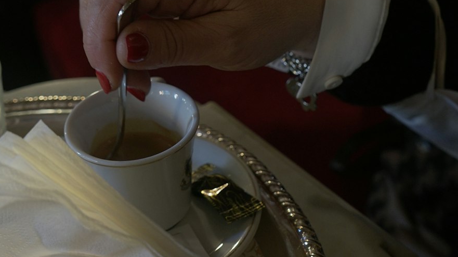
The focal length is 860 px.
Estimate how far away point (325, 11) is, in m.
0.46
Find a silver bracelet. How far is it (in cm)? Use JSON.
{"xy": [305, 63], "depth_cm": 48.7}
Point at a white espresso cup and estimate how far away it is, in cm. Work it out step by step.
Position in the image: (140, 173)
Edges: (94, 94), (188, 208)
Size in the image = sqrt((188 - 94)**2 + (208 - 94)**2) = 148 px
True size ~ 7.3 cm
Distance = focal length * true size / size in the image = 860 * 7.3 / 148 = 42.4 cm
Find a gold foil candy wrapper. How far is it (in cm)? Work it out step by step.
Position in the image: (223, 194)
Edges: (193, 173), (254, 214)
Size in the image = sqrt((254 - 193)**2 + (214 - 173)**2) = 73 px
True size ~ 3.7 cm
Distance = focal length * true size / size in the image = 860 * 3.7 / 73 = 43.6 cm
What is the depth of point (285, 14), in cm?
45.2
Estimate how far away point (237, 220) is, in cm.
42.7
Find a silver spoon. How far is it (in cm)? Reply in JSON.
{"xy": [122, 91], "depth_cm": 43.3}
